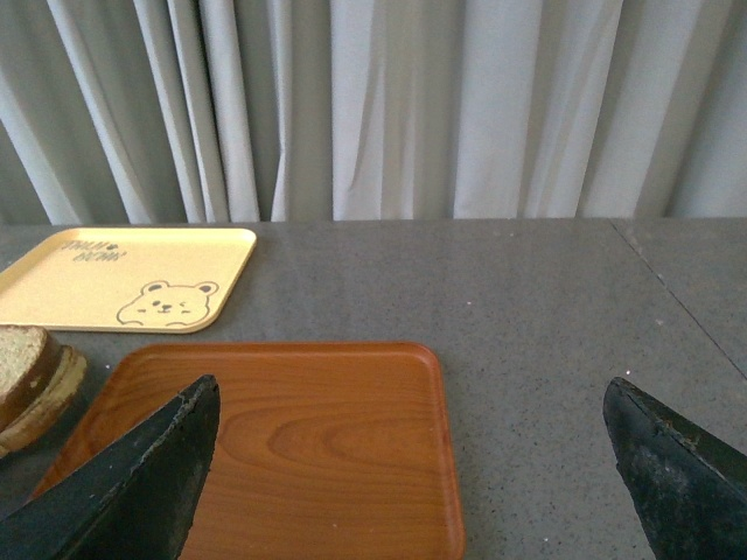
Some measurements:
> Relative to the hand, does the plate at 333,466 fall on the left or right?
left
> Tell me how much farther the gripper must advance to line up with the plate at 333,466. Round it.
roughly 6 inches
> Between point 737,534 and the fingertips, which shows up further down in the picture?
point 737,534
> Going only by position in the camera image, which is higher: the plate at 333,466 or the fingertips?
the fingertips
